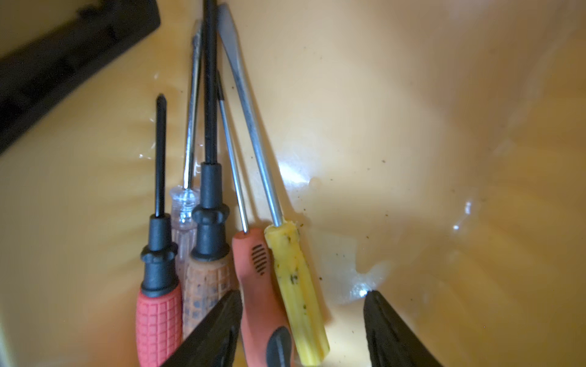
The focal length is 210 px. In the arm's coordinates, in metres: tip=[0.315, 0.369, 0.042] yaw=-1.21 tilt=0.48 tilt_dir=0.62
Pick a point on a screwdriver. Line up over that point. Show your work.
Screwdriver: pixel (281, 233)
Spot straight below the gripper: (297, 299)
Gap right in the image ≈ -0.007 m
Gap up in the image ≈ 0.028 m
Image right, in the arm's axes = (cos(yaw), sin(yaw)) = (cos(-1.21), sin(-1.21)) = (0.353, -0.936)
Image up, in the arm's axes = (-sin(yaw), cos(yaw)) = (0.936, 0.353)
Move = gap right × image right + gap up × image up = -0.007 × (0.353, -0.936) + 0.028 × (0.936, 0.353) = (0.024, 0.016) m
Goal = tip + move = (0.315, 0.369) + (0.024, 0.016) = (0.339, 0.385) m
Distance to move = √(0.024² + 0.016²) = 0.029 m
Lined up before moving (within 0.02 m)? 0.029 ≥ 0.02, so no
